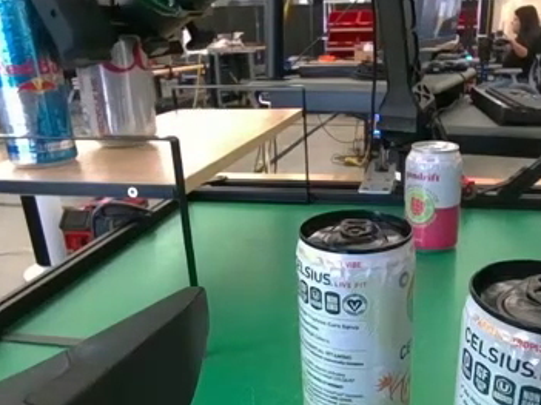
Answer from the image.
lateral move to align with the blue Red Bull can at (19, 77): Left by 254 millimetres.
the blue Red Bull can at (19, 77) forward distance from tips along the tool axis: 299 millimetres.
gripper-frame up/down to the blue Red Bull can at (19, 77): Up by 30 millimetres.
